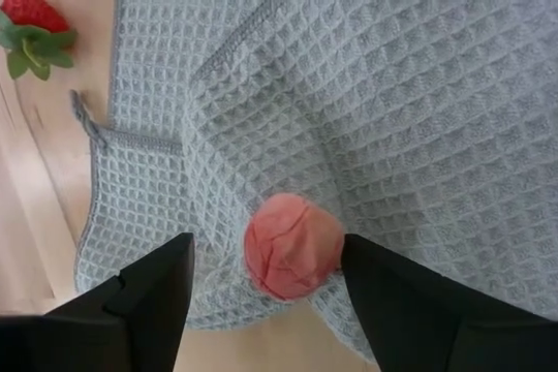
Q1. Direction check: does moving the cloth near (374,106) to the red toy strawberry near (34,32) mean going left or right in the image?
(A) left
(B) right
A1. A

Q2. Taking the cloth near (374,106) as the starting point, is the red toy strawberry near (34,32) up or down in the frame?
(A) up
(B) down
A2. A

